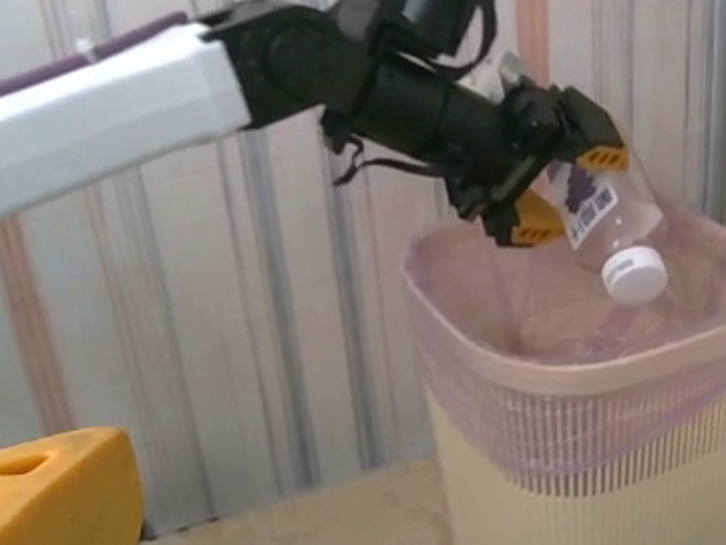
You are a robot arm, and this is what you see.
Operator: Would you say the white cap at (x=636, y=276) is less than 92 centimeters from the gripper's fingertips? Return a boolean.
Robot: True
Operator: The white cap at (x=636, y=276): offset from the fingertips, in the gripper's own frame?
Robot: Right by 10.7 centimeters, down by 21.4 centimeters and forward by 36.4 centimeters
